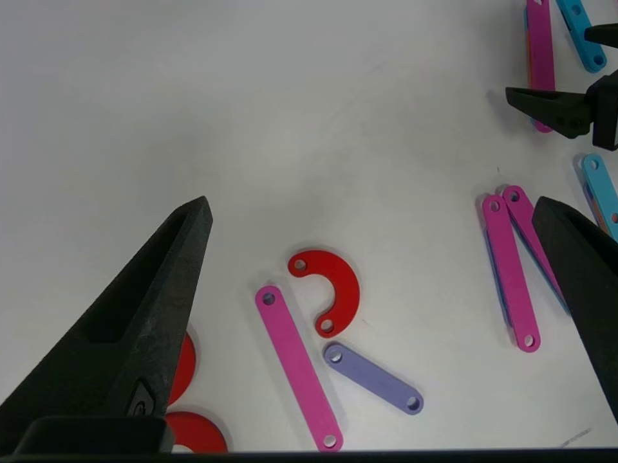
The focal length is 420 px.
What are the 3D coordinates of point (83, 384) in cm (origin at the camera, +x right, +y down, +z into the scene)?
(-3.7, 2.5, 7.2)

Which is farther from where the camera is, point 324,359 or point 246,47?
point 246,47

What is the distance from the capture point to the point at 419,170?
0.338m

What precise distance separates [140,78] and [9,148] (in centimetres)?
10.6

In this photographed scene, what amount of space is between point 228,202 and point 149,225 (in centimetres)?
6.0

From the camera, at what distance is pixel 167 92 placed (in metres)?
0.332

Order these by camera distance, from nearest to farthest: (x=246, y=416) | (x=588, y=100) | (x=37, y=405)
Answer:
(x=37, y=405)
(x=588, y=100)
(x=246, y=416)

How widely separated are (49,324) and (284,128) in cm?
22.3

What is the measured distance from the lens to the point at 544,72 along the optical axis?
344 millimetres

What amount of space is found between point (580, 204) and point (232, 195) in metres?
0.297

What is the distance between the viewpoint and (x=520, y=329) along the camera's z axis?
32.0cm

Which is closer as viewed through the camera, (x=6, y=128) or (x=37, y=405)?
(x=37, y=405)

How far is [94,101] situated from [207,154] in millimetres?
93

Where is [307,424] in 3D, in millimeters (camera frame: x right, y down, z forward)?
(0, 139, 301)

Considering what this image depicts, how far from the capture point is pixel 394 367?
321 mm

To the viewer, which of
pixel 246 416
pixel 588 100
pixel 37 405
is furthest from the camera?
pixel 246 416

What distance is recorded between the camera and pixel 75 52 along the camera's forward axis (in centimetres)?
33.1

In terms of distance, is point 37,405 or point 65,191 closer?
point 37,405

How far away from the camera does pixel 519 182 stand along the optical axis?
342 mm

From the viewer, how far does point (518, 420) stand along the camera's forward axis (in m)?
0.323

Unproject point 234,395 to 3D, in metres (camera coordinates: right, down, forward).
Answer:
(-0.054, 0.121, 0.311)

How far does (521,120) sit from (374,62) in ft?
0.454

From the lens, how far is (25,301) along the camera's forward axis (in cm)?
31.0
